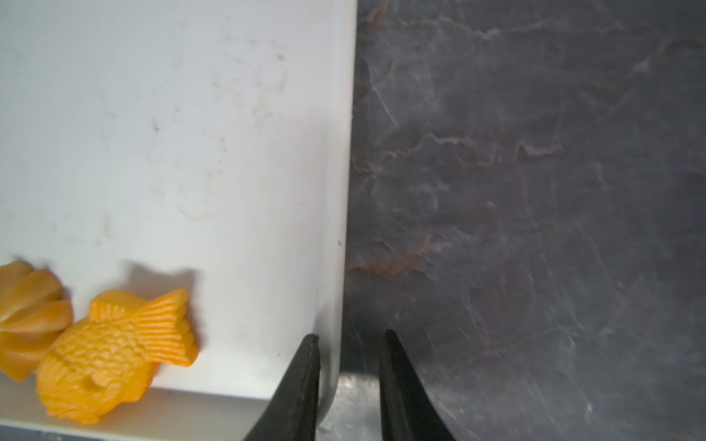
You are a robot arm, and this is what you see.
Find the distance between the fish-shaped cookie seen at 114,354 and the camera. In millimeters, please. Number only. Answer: 95
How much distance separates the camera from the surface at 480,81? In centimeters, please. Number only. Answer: 9.0
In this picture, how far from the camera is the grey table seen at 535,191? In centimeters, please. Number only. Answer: 9.1
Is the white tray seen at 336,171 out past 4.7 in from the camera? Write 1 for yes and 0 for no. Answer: 0
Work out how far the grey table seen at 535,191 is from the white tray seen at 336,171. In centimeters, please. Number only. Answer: 7.4
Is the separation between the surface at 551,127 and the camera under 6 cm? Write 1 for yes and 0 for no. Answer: 0
